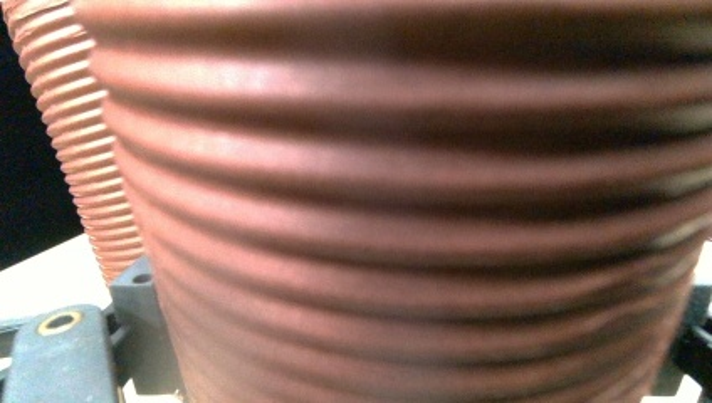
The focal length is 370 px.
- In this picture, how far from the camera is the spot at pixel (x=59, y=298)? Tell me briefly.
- About 36 centimeters from the camera.
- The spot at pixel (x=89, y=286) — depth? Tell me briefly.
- I'd estimate 37 centimeters.
